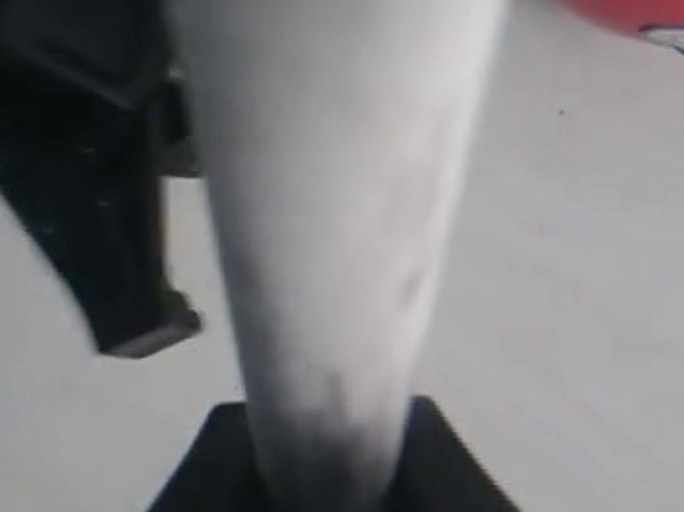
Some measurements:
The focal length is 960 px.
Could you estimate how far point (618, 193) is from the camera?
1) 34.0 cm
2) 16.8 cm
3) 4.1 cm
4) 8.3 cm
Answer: 1
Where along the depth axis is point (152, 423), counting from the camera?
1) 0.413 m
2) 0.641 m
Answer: 1
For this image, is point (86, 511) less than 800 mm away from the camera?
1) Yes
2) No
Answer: 1
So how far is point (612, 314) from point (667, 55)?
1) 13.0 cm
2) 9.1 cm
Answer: 2
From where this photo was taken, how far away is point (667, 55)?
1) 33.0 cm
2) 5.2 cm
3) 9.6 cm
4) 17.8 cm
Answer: 1
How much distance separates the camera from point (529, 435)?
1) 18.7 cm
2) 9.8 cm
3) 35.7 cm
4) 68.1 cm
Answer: 3
